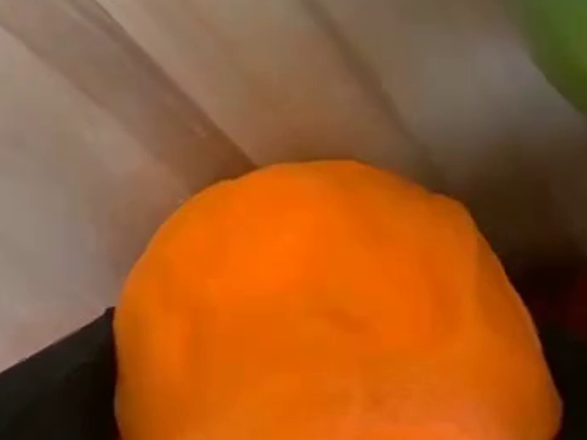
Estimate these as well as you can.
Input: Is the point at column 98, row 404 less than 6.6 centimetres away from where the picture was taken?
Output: no
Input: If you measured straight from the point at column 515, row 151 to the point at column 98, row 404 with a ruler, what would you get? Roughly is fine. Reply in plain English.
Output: Straight-line distance, the point at column 515, row 151 to the point at column 98, row 404: 9 centimetres.
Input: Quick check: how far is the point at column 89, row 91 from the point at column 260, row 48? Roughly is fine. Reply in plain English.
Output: From the point at column 89, row 91 to the point at column 260, row 48 it is 3 centimetres.
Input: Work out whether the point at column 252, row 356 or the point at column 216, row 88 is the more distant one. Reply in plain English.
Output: When the point at column 252, row 356 and the point at column 216, row 88 are compared by camera distance, the farther is the point at column 216, row 88.
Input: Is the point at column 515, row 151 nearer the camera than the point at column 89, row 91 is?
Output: no
